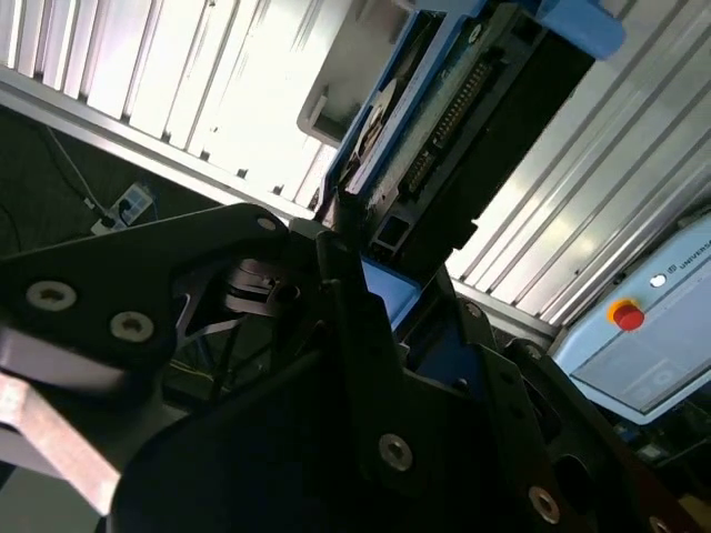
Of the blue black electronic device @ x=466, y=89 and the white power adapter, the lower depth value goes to the blue black electronic device.
